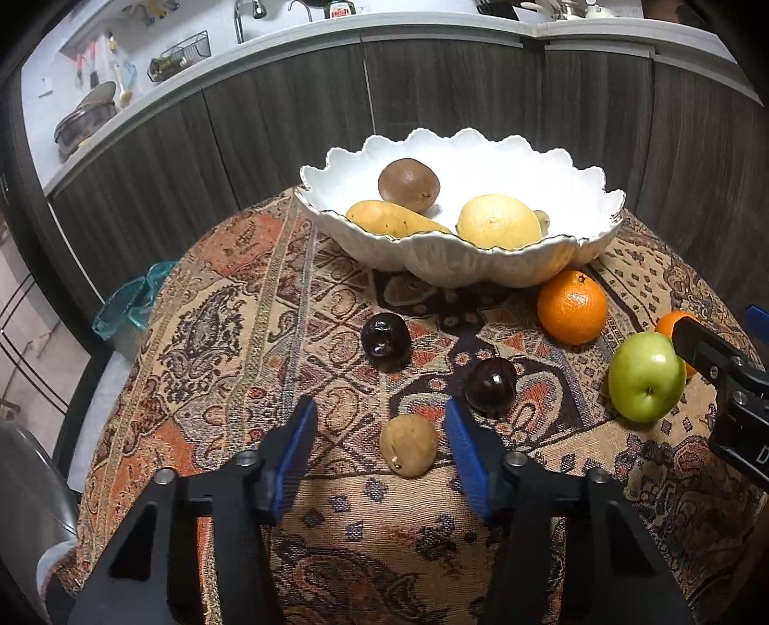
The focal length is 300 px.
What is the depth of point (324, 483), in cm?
11.9
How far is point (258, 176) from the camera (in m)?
0.65
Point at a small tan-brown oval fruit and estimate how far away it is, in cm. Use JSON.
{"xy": [409, 445], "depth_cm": 11.1}
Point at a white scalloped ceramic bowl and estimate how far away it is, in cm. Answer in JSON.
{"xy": [481, 159], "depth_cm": 30.3}
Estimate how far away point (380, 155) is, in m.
0.30
